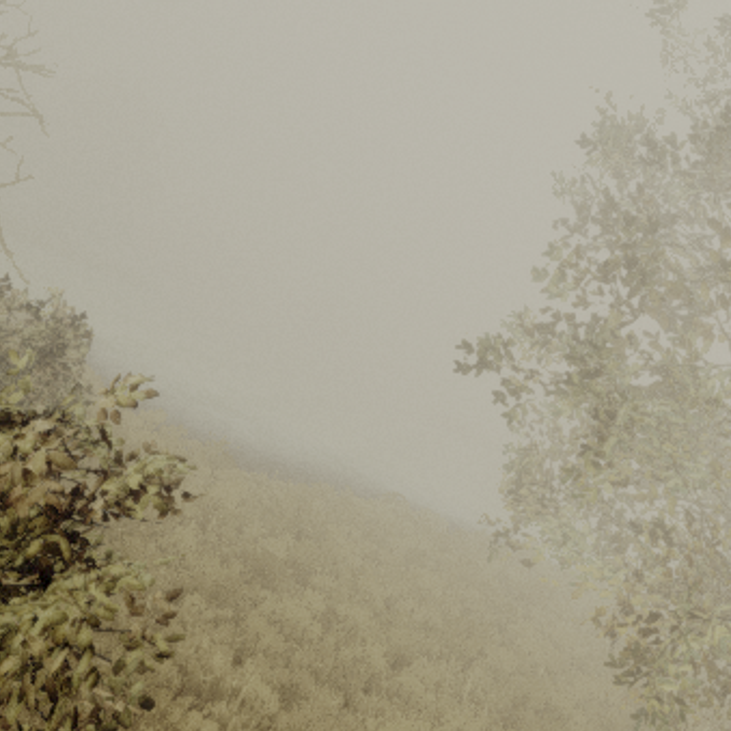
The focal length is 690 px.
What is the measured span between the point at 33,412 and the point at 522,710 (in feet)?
23.6

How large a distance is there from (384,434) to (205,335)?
15528 millimetres

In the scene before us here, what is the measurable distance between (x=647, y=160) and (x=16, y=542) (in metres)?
9.97

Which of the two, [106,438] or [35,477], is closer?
[35,477]

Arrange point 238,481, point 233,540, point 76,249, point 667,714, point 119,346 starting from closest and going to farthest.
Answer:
point 667,714 < point 233,540 < point 238,481 < point 119,346 < point 76,249

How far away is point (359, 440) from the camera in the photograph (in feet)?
105

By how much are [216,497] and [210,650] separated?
14.0ft

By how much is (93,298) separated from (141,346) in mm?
11877

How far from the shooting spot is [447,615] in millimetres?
11570

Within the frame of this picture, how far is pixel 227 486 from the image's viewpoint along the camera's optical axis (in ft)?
40.6

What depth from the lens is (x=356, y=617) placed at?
939 centimetres

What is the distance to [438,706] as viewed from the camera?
27.5 feet

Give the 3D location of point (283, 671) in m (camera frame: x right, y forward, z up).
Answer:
(-0.81, 7.43, -3.09)

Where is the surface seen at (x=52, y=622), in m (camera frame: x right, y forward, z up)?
(-1.51, 3.60, -1.23)

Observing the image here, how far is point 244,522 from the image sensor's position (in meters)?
12.0

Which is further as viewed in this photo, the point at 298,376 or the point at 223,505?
the point at 298,376

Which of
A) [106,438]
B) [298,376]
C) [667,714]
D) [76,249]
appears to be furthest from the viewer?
[76,249]

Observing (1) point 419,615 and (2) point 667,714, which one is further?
(1) point 419,615

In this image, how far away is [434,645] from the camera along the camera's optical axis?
1015 centimetres

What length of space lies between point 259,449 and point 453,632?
33.5ft

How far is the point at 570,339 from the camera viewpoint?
372 inches
